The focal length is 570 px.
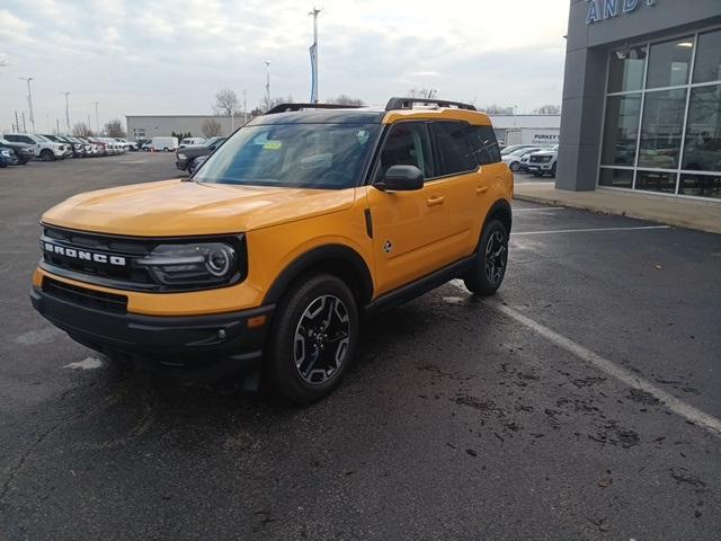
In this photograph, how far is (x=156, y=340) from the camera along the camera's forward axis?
2939 millimetres

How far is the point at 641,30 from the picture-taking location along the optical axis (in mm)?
14758

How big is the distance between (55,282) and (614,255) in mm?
7575

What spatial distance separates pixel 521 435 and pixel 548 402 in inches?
19.8

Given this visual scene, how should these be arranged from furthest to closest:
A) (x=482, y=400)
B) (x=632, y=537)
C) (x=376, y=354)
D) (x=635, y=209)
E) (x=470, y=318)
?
(x=635, y=209), (x=470, y=318), (x=376, y=354), (x=482, y=400), (x=632, y=537)

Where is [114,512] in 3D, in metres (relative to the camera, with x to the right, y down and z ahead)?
(-1.13, 1.11, 2.64)

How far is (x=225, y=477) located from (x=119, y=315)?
102cm

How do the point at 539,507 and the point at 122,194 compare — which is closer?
the point at 539,507

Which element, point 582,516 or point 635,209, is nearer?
point 582,516

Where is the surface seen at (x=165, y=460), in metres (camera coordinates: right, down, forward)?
(-1.04, 1.01, 3.06)

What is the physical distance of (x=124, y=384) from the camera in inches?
154

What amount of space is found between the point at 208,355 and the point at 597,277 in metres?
5.57

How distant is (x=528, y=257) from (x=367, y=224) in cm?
503

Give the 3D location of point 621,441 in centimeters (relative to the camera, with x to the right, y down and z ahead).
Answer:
(148, 97, 325)

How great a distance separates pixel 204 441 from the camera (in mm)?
3250

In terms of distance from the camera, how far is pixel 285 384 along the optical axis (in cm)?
342

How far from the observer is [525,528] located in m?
2.53

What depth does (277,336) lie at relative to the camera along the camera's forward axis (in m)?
3.31

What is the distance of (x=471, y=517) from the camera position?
8.54 feet

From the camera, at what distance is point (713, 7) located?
41.9 ft

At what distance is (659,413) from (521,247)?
578 centimetres

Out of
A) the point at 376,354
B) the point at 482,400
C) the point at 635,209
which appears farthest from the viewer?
the point at 635,209

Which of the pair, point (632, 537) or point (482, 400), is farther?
point (482, 400)
